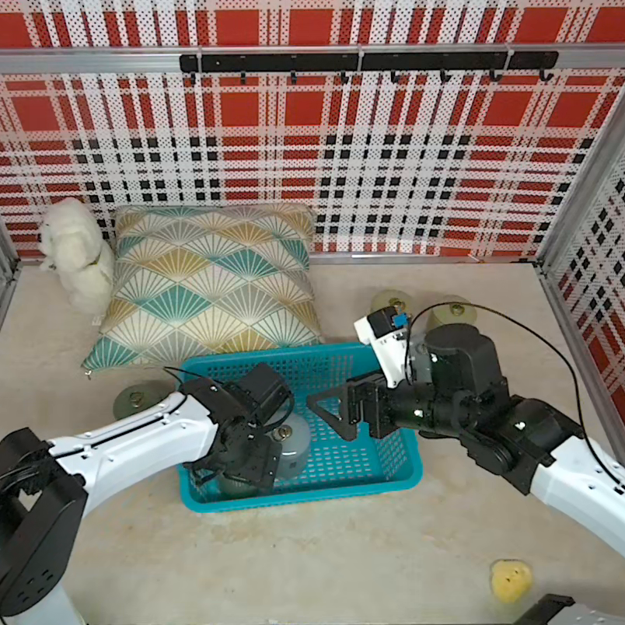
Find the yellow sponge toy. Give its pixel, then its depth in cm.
(509, 578), 80.1 cm
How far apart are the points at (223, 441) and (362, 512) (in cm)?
36.2
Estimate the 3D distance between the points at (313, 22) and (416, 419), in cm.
63.3
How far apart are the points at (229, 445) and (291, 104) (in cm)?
64.1
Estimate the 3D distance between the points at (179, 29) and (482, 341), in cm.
66.9
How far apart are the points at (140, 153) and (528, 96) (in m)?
0.70
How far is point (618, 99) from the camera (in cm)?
99.1
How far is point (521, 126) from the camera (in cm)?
104.6
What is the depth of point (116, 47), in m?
0.92
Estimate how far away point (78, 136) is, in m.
1.05
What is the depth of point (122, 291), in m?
0.99
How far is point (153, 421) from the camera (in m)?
0.57
